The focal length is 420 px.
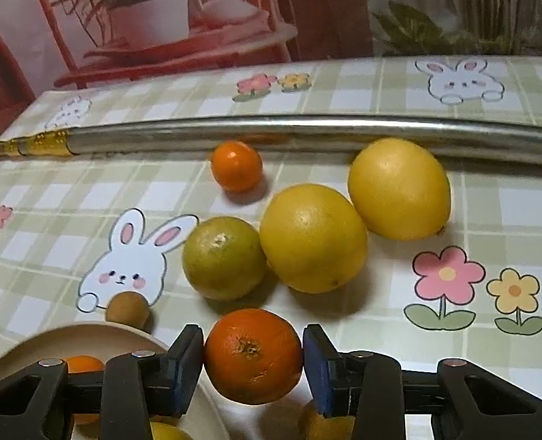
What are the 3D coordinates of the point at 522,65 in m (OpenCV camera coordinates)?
(0.273, -0.169, 0.382)

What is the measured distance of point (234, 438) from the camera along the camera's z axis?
0.205 meters

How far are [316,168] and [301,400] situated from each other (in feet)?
0.613

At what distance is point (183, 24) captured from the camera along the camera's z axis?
68.1cm

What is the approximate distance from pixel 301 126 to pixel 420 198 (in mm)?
133

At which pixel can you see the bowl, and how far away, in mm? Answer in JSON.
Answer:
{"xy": [90, 331], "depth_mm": 242}

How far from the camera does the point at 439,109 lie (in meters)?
0.356

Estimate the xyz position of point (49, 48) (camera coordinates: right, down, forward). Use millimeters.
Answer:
(-448, -356, 739)

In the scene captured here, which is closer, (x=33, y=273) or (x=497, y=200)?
(x=497, y=200)

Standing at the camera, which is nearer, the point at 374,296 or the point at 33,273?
the point at 374,296

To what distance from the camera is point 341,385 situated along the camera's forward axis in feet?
0.302

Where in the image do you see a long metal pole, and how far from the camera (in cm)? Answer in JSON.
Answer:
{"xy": [330, 130], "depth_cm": 32.4}

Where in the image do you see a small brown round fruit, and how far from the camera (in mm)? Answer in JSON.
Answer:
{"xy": [127, 310], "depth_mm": 255}

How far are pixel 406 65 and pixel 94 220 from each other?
35.5 centimetres

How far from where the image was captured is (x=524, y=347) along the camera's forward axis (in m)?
0.195

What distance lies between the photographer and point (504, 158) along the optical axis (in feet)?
0.910

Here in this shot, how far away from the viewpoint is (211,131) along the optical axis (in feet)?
1.205

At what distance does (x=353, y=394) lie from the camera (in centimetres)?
9.1

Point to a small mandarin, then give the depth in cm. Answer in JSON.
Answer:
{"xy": [237, 165], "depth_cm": 32.0}

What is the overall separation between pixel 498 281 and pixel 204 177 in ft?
0.812

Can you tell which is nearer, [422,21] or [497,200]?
[497,200]

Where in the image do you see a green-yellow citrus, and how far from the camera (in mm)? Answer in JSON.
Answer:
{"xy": [224, 256], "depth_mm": 246}
